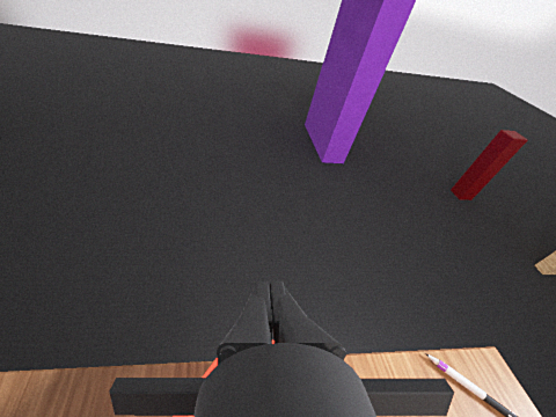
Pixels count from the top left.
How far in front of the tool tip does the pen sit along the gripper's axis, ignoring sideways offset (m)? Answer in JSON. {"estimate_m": 0.061}
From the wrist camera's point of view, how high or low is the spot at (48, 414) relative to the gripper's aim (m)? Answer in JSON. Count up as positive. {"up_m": -0.123}
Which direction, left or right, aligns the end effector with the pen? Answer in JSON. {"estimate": "right"}
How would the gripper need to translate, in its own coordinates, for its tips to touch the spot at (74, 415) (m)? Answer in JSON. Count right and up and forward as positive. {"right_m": -0.144, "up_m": -0.126, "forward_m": 0.019}
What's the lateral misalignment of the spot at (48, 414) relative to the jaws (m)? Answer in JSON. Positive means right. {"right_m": -0.163}
